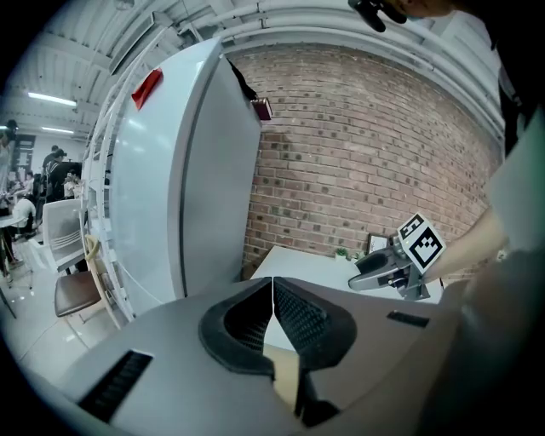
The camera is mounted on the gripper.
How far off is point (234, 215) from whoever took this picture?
60.5 centimeters
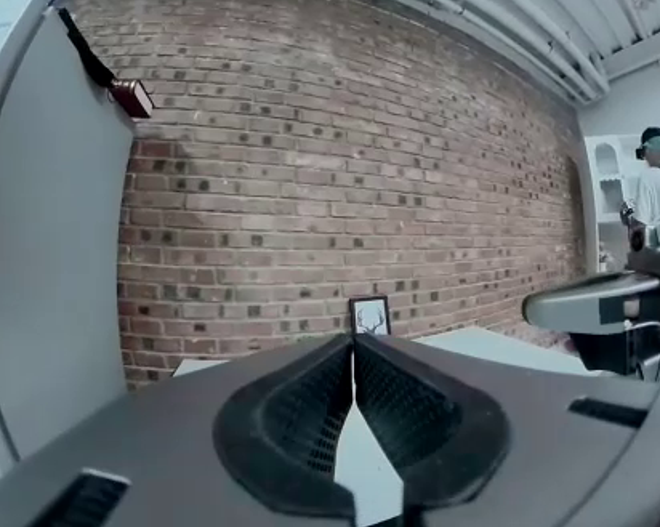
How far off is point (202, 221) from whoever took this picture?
74.4 centimeters
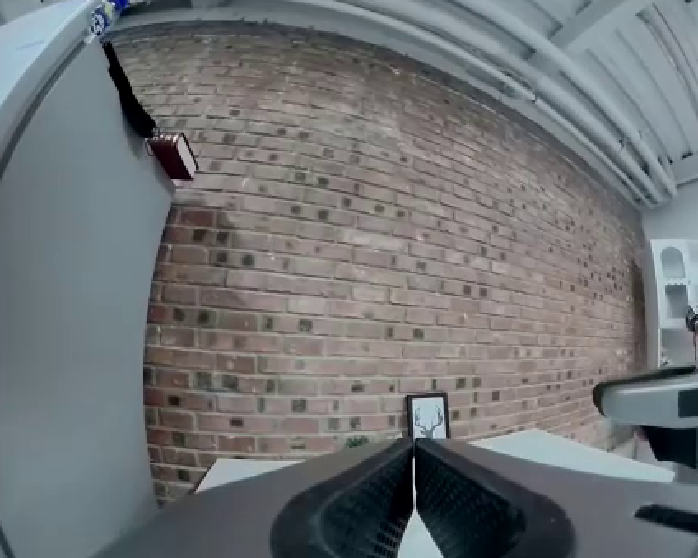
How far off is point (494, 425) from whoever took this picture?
76.1 centimeters
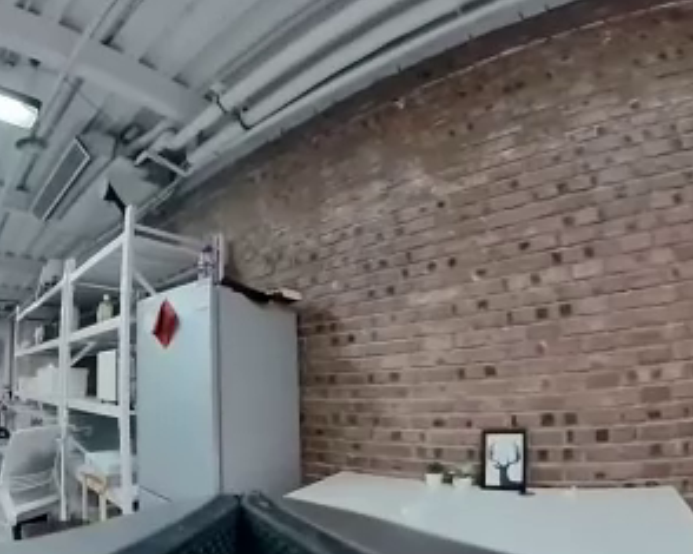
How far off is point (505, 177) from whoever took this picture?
140.1 centimeters
